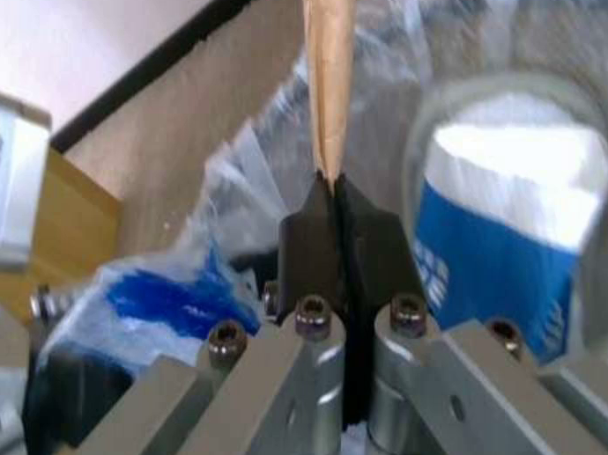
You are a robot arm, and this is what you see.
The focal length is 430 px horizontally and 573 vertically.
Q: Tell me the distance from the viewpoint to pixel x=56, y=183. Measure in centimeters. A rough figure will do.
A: 75 cm
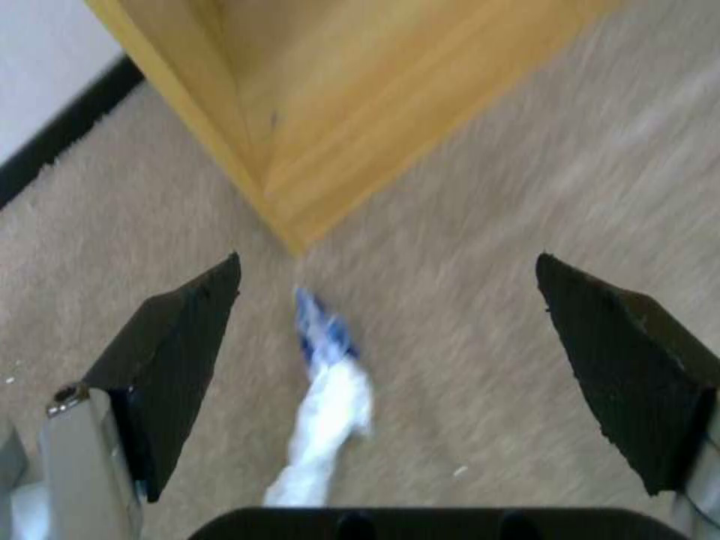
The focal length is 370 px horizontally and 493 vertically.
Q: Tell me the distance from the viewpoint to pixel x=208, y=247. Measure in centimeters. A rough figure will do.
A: 46 cm
